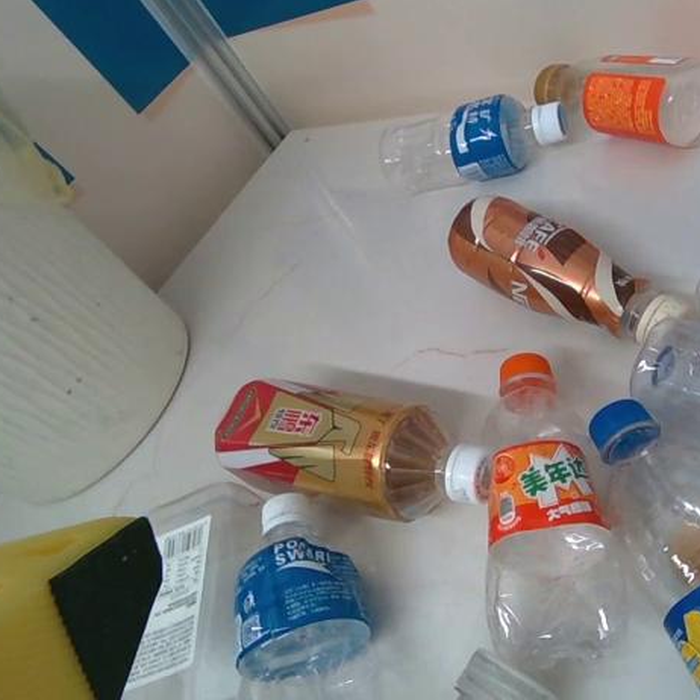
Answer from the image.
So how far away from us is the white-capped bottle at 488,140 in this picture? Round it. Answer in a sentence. The z-distance from the camera to the white-capped bottle at 488,140 is 19 inches.
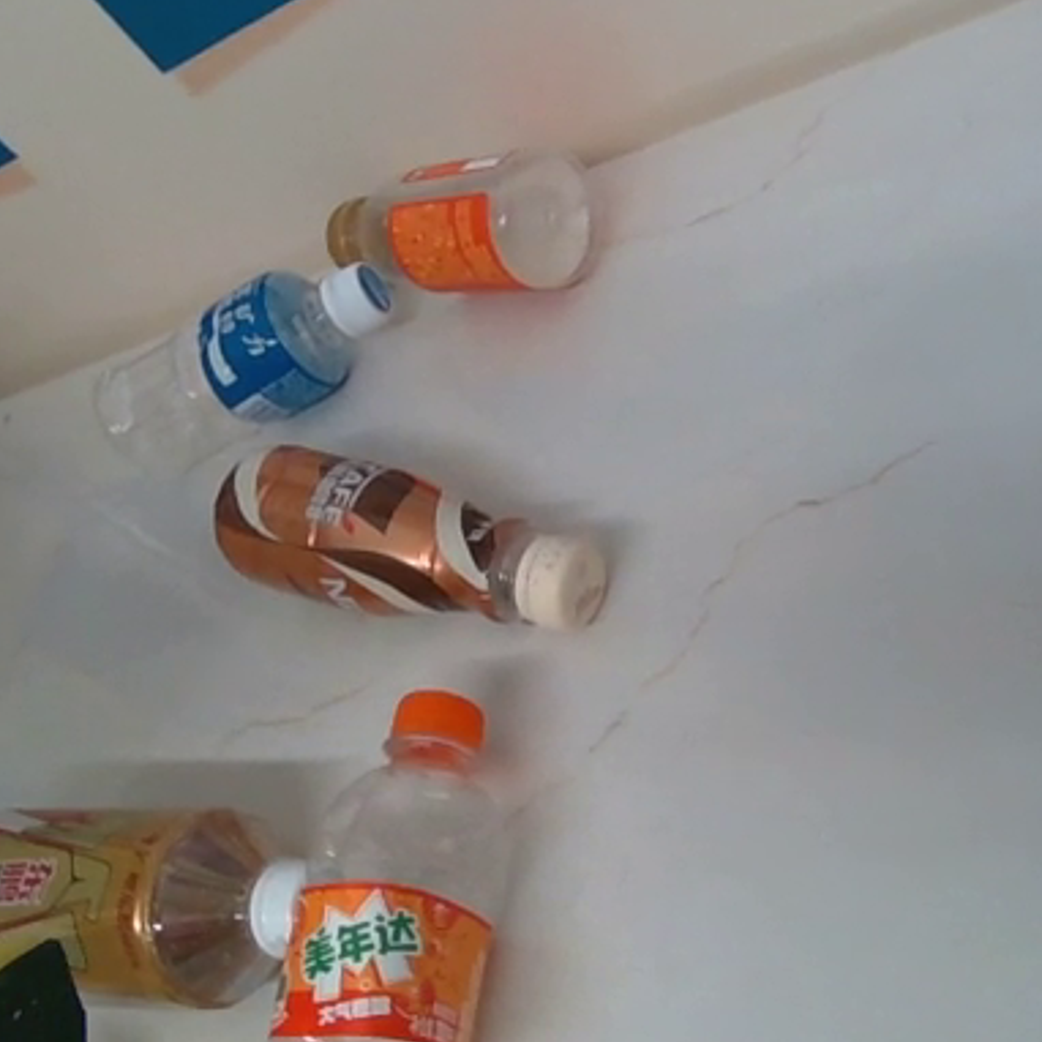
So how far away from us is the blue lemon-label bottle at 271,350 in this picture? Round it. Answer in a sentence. The z-distance from the camera to the blue lemon-label bottle at 271,350 is 20 inches.
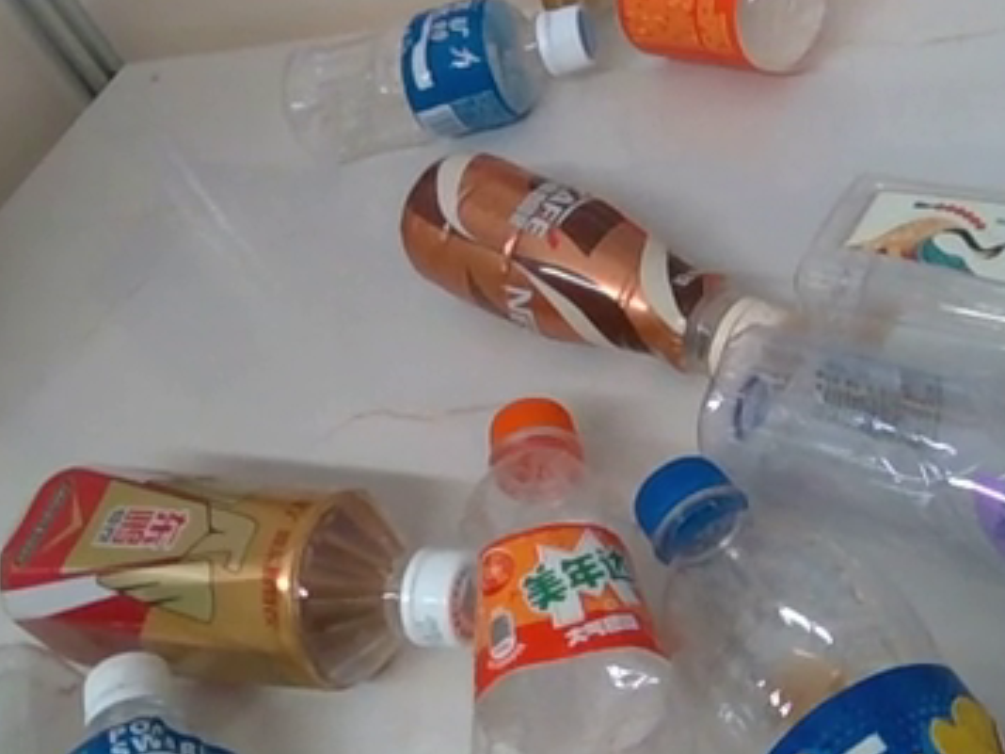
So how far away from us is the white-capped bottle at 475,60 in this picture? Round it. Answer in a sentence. The z-distance from the camera to the white-capped bottle at 475,60 is 21 inches.
